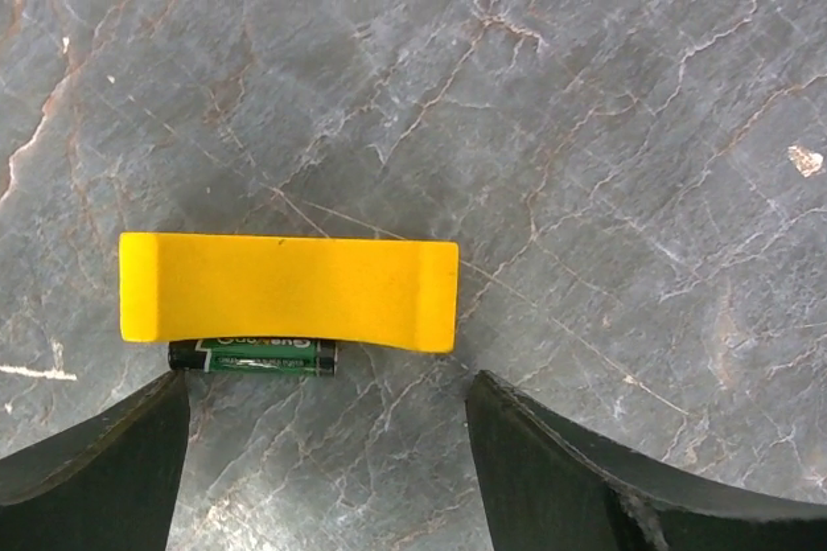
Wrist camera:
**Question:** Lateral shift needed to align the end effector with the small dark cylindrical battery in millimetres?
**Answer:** 9 mm left.

